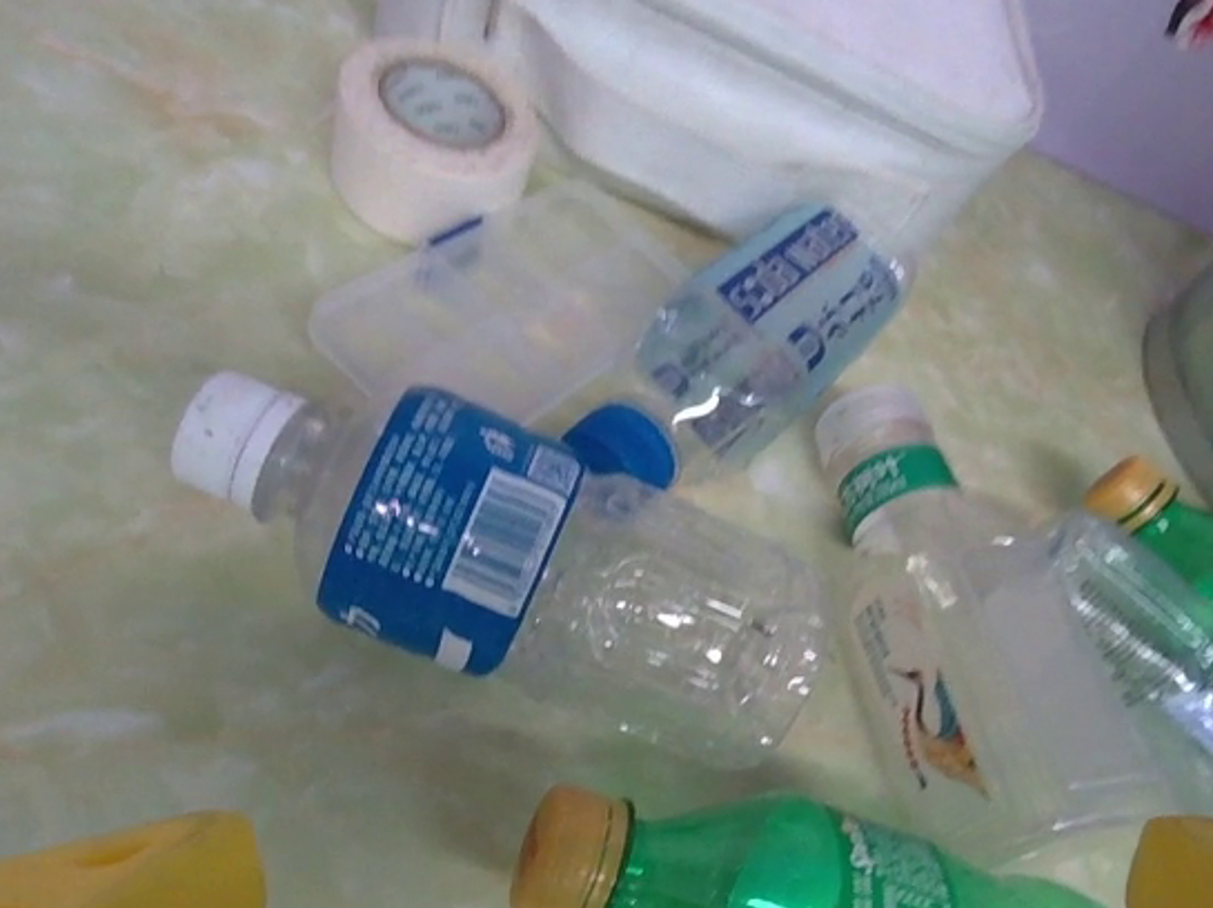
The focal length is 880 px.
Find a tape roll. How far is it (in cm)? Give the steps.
Position in the image: (432, 127)
Edges: (335, 133), (532, 154)
Apparent size = sqrt((532 - 335)**2 + (154 - 133)**2) = 198 px
Real size ~ 6.3 cm
Distance from the camera = focal length * real size / apparent size = 880 * 6.3 / 198 = 28.0 cm
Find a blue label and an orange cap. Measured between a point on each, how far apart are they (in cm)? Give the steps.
Blue label: at (464, 499), depth ~ 19.4 cm
Orange cap: at (573, 851), depth ~ 18.4 cm
Gap in the image plane ~ 7.9 cm
Depth gap = 19.4 - 18.4 = 1.0 cm
Straight-line distance = sqrt(gap in the image plane**2 + depth gap**2) = sqrt(7.9**2 + 1.0**2) = 8.0 cm
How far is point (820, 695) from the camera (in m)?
0.28
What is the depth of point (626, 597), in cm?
20.3
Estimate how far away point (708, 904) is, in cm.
18.4
